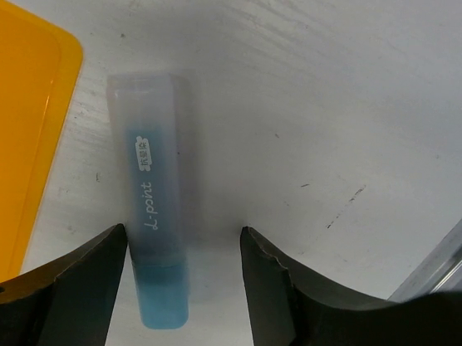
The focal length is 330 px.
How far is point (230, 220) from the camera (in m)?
0.15
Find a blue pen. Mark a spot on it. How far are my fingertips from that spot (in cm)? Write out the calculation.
Where the fingertips would meet: at (182, 233), depth ~ 14.9 cm
Blue pen: at (140, 99), depth ~ 11.8 cm
Ahead = object depth - fingertip depth = 11.8 - 14.9 = -3.1 cm
Right of the fingertips ~ -1.4 cm
Down from the fingertips ~ -5.2 cm
Distance = sqrt(ahead**2 + right**2 + down**2) = sqrt((-3.1)**2 + (-1.4)**2 + (-5.2)**2) = 6.2 cm
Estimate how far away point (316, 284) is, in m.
0.08
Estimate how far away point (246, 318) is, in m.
0.18
